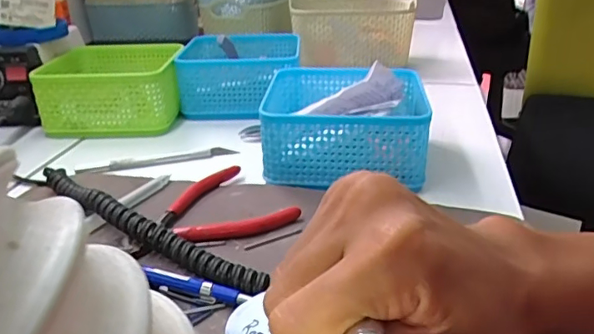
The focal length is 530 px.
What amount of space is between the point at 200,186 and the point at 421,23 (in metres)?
0.757

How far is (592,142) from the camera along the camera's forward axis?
4.161 feet

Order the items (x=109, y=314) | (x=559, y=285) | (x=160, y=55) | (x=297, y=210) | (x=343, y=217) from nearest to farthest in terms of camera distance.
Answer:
(x=109, y=314) → (x=343, y=217) → (x=559, y=285) → (x=297, y=210) → (x=160, y=55)

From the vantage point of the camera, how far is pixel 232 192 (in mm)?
413

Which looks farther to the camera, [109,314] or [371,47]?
[371,47]

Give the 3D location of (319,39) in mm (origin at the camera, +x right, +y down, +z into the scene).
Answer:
(29, -166, 697)

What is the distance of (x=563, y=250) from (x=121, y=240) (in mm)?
259

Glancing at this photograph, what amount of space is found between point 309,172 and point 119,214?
0.141 meters

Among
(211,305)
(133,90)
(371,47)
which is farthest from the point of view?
(371,47)

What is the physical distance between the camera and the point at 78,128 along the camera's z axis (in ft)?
1.707

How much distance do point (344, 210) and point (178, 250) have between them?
0.555 feet

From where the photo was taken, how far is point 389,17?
2.226ft

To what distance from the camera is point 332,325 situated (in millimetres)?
161

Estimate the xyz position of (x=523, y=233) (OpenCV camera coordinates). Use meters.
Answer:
(0.104, 0.030, 0.245)

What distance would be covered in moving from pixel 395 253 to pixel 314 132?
0.781 ft

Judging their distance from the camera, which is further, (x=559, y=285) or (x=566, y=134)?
(x=566, y=134)

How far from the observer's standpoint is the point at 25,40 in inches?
21.56

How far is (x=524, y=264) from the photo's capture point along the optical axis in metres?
0.222

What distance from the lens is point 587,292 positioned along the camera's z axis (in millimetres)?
237

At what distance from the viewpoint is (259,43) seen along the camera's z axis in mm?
639

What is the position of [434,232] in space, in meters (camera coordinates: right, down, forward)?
(0.044, 0.021, 0.172)

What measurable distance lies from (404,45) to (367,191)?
567 millimetres

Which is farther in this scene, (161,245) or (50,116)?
(50,116)
